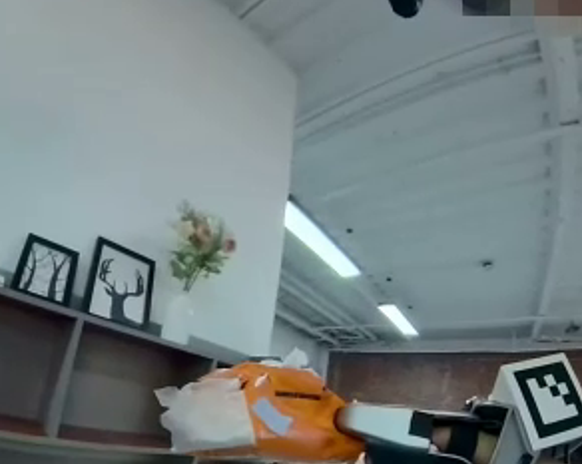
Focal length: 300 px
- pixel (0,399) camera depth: 315 millimetres.
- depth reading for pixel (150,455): 504 millimetres.
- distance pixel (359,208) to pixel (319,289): 1307 millimetres.
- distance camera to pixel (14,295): 325 millimetres.
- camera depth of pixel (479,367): 3539 millimetres.
